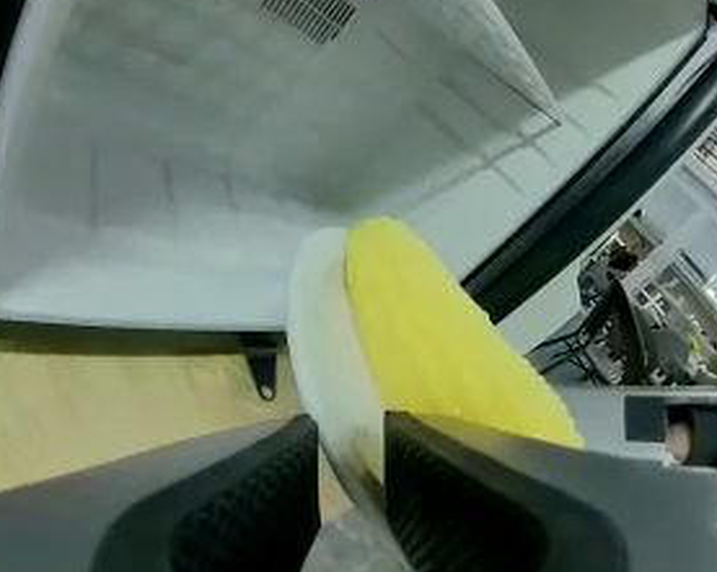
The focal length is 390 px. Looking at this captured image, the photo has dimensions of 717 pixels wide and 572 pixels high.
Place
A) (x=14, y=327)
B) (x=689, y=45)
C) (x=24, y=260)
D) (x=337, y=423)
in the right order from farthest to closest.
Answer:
(x=689, y=45)
(x=14, y=327)
(x=24, y=260)
(x=337, y=423)

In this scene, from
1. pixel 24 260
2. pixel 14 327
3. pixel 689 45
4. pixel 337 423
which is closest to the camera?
pixel 337 423

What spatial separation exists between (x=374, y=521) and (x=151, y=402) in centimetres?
18.5

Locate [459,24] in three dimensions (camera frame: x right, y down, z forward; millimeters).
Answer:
(85, -209, 269)

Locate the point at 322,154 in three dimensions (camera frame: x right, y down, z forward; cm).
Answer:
(-4.2, -15.5, 43.8)

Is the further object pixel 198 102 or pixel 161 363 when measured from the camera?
pixel 198 102

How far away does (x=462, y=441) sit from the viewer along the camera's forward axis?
8.6 centimetres

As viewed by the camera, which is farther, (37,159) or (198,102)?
(198,102)

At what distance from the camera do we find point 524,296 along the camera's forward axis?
0.38 meters

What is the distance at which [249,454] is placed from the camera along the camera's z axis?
0.08m

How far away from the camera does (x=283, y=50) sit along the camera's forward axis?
1.030 ft

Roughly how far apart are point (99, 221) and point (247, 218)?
0.452 ft

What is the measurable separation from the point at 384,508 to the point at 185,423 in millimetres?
180

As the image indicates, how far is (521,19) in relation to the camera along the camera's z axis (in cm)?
33.6

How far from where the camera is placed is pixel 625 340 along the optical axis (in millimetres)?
1458

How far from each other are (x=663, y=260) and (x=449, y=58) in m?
6.06

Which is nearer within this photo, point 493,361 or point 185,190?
point 493,361

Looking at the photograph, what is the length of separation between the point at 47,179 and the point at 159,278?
0.330ft

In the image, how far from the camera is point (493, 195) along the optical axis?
1.191 ft

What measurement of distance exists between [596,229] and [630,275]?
5.98 meters

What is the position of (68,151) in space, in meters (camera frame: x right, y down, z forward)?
(-0.210, -0.092, 0.230)

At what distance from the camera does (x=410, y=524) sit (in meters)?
0.10

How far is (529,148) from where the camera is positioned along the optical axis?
338mm
